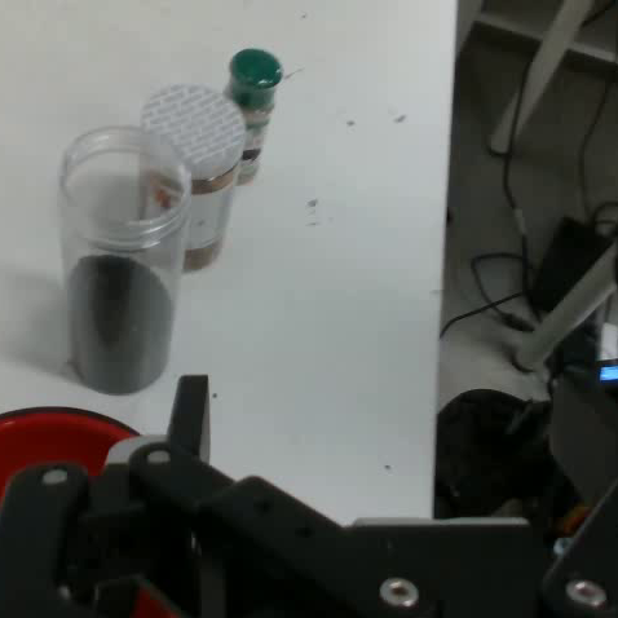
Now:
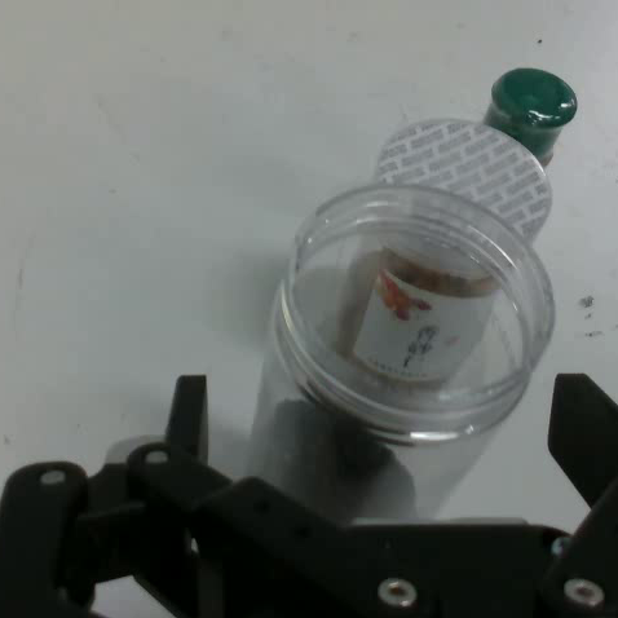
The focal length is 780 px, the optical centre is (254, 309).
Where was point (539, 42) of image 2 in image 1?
[305, 16]
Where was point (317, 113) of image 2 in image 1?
[137, 70]
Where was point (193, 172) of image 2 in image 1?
[43, 115]
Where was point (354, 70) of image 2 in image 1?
[166, 37]
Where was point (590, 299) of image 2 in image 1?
[315, 201]
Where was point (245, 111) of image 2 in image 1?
[82, 69]
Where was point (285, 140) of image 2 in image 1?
[112, 91]
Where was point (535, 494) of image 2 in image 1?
[263, 320]
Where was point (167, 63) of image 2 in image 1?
[23, 31]
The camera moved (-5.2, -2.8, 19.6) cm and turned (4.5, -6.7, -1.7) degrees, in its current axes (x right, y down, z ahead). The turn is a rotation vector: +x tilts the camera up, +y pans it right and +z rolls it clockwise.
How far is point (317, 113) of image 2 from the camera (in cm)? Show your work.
Match in image 1: (137, 70)
Lens distortion: small
Corrected for the turn = (137, 70) rotated by (-4.5, 6.7, 1.7) degrees = (237, 136)
Shift in x = 237 - 317 = -80 px
Pixels from centre = 237 - 254 = -17 px
Depth = (focal length * move right - pixels from centre * move ahead) / shift = (780 * (-5.2) - (-17) * 19.6) / (-80) = (-4056 - (-333.2)) / (-80) = -3722.8 / (-80) = 46.5 cm
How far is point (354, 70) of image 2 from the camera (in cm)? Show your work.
Match in image 1: (166, 37)
Lens distortion: small
Corrected for the turn = (166, 37) rotated by (-4.5, 6.7, 1.7) degrees = (266, 104)
Shift in x = 266 - 354 = -88 px
Pixels from centre = 266 - 254 = 12 px
Depth = (focal length * move right - pixels from centre * move ahead) / shift = (780 * (-5.2) - 12 * 19.6) / (-88) = (-4056 - 235.2) / (-88) = -4291.2 / (-88) = 48.8 cm
